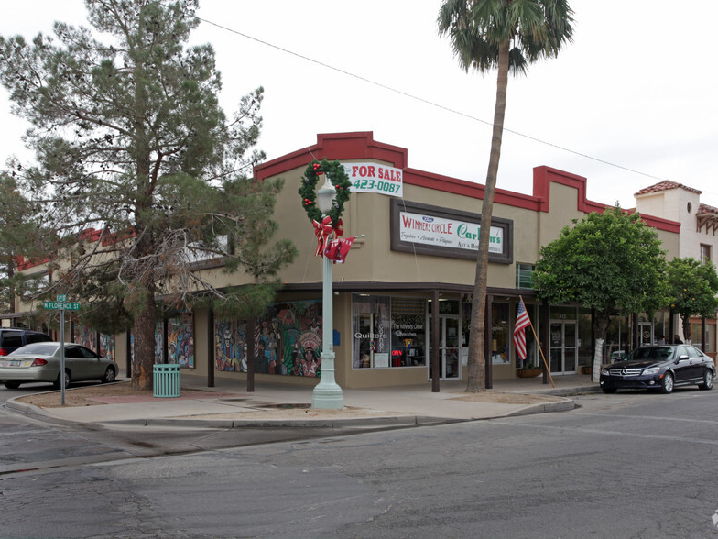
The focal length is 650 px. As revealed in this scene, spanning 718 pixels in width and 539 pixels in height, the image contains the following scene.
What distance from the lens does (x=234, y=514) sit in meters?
6.11

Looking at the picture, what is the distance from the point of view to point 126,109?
51.0 feet

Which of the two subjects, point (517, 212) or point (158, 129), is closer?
point (158, 129)

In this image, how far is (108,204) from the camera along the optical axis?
15572mm

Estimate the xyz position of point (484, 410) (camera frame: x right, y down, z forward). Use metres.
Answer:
(2.73, 3.07, 14.39)

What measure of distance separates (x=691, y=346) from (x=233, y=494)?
17868 mm

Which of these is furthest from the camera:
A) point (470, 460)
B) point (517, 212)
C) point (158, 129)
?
point (517, 212)

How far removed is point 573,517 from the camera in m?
6.10

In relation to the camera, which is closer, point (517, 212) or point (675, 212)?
point (517, 212)

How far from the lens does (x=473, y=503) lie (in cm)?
652

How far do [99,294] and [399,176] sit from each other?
29.7 ft

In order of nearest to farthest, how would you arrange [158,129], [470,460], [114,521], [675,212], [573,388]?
[114,521] < [470,460] < [158,129] < [573,388] < [675,212]

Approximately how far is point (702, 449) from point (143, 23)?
14.9m

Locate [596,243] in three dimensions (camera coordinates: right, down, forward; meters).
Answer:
(7.35, -0.81, 20.47)

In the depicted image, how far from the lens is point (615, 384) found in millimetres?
18921

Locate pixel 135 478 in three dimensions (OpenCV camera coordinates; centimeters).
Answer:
(-263, 246, 762)

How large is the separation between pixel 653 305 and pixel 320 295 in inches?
432

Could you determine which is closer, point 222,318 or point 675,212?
point 222,318

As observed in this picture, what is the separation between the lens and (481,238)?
17342 millimetres

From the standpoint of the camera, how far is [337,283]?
1783cm

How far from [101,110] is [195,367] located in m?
12.1

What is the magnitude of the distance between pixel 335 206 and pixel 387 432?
4787 mm

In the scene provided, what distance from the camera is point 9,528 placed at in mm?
5624
